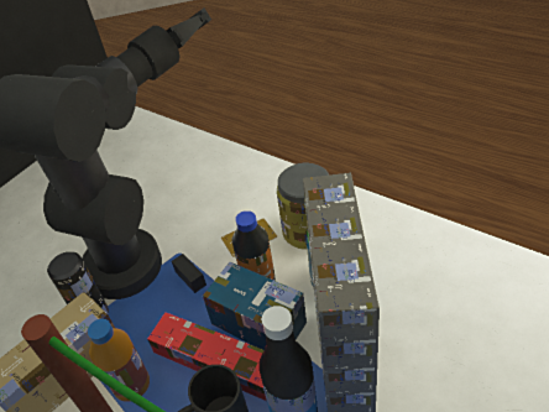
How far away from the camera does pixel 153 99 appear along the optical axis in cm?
278.4

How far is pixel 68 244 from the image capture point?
99.4cm

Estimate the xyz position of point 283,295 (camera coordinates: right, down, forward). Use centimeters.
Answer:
(1.1, 12.3, 77.3)

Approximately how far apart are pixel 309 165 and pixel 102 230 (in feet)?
1.11

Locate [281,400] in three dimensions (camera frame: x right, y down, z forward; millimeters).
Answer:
(6, 218, 626)

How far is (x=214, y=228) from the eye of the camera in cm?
98.4

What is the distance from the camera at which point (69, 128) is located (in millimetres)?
662

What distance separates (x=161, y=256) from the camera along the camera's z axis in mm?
937

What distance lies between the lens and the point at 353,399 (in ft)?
2.07

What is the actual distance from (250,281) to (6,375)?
0.36 metres

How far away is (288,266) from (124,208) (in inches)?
11.10

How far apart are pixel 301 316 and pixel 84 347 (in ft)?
1.01

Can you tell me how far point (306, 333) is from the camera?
0.81 metres

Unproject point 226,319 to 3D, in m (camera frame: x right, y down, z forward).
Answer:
(-0.070, 0.164, 0.795)

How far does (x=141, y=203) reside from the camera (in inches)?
33.49

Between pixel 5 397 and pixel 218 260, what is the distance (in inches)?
15.26

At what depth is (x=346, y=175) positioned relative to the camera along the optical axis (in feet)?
2.09
